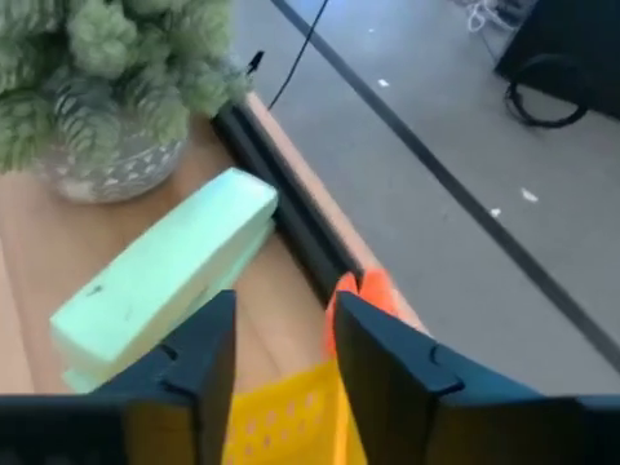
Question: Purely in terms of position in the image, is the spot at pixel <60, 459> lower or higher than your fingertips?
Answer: lower

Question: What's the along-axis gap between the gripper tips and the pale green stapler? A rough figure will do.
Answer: 5 cm

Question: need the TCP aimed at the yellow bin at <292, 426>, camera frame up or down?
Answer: down

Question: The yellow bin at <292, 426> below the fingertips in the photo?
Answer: yes

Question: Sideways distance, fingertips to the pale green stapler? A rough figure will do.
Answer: 4 cm to the left

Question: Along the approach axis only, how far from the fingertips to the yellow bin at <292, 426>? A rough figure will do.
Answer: 1 cm

